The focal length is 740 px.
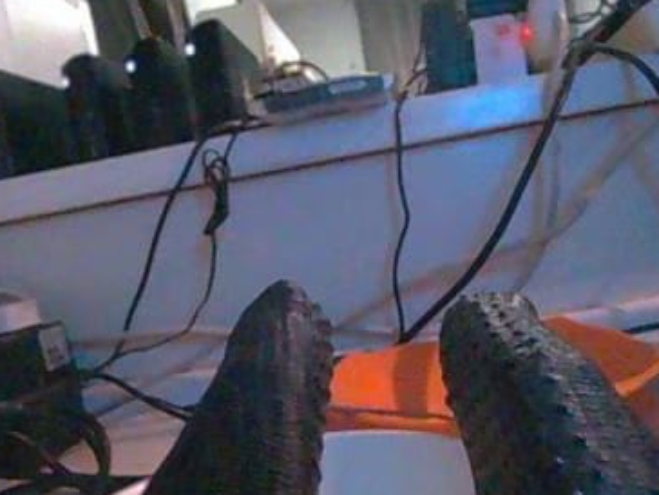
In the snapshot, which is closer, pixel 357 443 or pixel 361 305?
pixel 357 443

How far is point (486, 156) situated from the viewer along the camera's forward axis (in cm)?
58.4

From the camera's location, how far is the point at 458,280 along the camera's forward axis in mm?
554

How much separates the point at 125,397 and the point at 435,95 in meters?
0.362

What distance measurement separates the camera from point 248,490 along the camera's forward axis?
6.3 centimetres

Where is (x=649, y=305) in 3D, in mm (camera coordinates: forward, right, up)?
(581, 258, -47)

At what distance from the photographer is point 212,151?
60.0 centimetres

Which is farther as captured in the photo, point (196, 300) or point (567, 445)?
point (196, 300)

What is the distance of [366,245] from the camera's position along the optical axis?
0.604m

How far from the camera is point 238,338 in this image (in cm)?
8.9

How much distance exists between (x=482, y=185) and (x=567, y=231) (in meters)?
0.079

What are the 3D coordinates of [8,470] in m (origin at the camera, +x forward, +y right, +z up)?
(0.472, -0.211, -0.147)

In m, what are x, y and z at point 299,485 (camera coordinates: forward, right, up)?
(0.066, -0.003, -0.022)

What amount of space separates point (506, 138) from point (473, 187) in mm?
46

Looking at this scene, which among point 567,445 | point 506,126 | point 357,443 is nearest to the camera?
point 567,445

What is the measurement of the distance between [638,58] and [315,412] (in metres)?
0.537

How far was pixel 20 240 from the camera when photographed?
648 mm

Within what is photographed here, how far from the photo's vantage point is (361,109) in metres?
0.582

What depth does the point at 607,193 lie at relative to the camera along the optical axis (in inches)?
22.92

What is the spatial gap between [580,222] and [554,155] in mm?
59

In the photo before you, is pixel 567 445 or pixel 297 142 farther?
pixel 297 142

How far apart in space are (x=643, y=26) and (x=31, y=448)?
0.538m

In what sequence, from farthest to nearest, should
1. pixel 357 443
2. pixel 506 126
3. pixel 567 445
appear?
1. pixel 506 126
2. pixel 357 443
3. pixel 567 445
